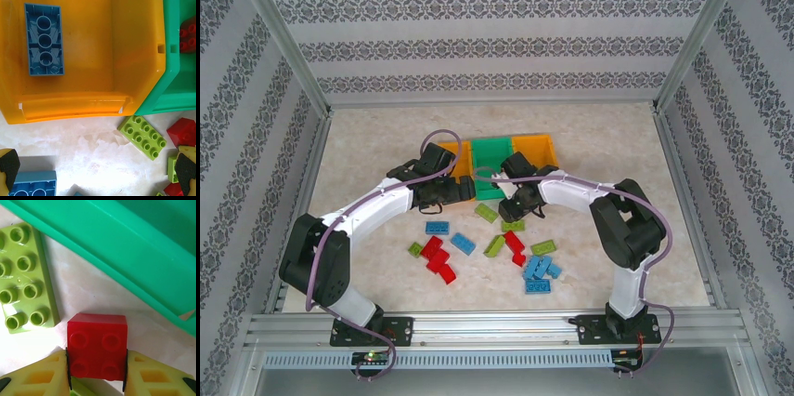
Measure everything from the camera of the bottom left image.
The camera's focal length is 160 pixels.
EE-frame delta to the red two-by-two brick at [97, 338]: 0 mm to the left, 20 mm up, 5 mm back.
